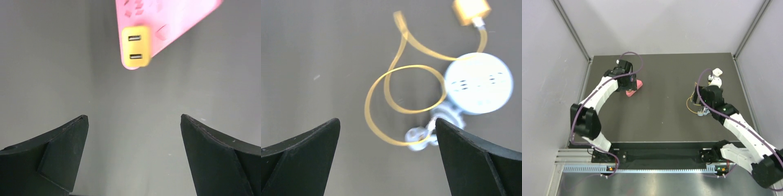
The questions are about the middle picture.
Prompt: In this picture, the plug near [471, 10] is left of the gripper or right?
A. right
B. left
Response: A.

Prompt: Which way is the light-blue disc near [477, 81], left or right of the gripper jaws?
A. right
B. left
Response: A.

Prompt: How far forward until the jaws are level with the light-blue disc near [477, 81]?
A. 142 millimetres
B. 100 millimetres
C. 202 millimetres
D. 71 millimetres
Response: B.

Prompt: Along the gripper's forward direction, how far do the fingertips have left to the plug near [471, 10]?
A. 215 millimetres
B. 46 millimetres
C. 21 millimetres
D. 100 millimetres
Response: A.

